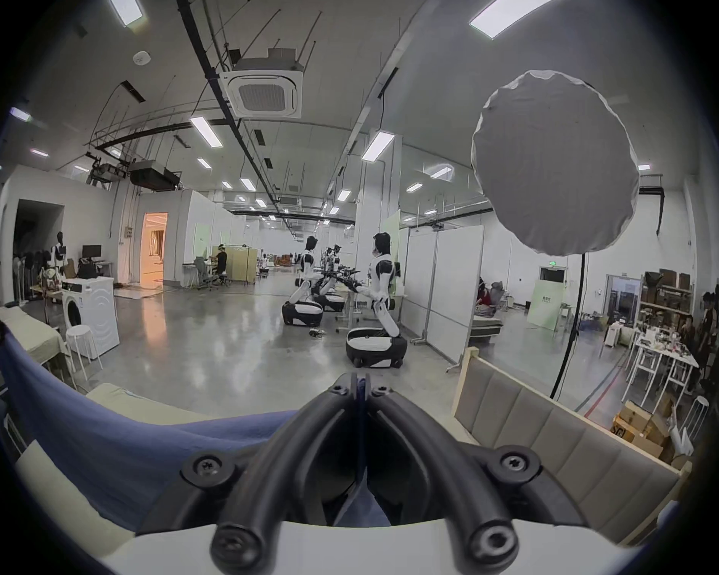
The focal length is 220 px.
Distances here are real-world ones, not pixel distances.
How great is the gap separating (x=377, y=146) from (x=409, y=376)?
393.2cm

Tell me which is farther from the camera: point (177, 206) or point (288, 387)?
point (177, 206)

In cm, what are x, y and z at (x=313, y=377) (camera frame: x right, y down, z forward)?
(-48.3, 95.4, 214.0)

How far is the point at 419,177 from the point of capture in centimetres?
779.2

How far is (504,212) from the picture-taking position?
86.8 cm

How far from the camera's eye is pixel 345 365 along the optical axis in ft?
8.11

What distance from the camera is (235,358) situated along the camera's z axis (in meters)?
2.26

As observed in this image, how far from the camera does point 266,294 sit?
6171 mm

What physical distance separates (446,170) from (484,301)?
5443mm

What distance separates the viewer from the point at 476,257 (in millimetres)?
2317

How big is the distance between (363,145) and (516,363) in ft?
23.07

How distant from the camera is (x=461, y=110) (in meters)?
3.75

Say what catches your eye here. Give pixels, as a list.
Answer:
- shirt [112,437]
- padded bench [549,437]
- stand [556,163]

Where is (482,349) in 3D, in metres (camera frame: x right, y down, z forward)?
(2.197, 1.118, 3.393)

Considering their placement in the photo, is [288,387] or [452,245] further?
[452,245]

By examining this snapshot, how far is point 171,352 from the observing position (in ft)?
6.45

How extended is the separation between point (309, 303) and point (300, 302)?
0.18m

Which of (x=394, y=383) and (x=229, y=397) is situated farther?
(x=394, y=383)
